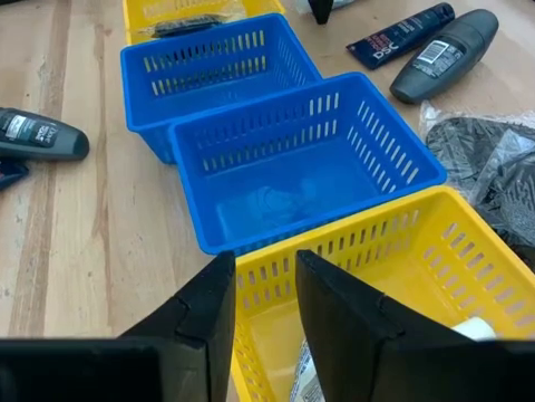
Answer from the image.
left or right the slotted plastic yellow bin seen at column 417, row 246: Right.
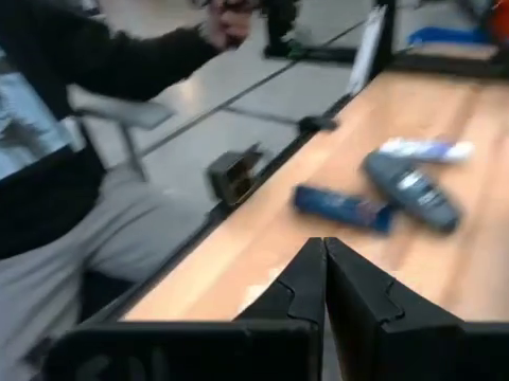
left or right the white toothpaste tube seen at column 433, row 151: Right.
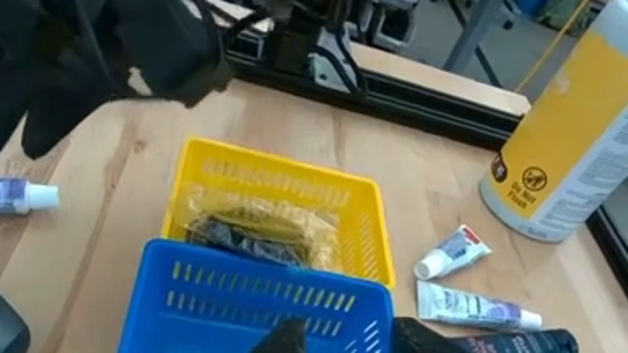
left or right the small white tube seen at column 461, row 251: Right.
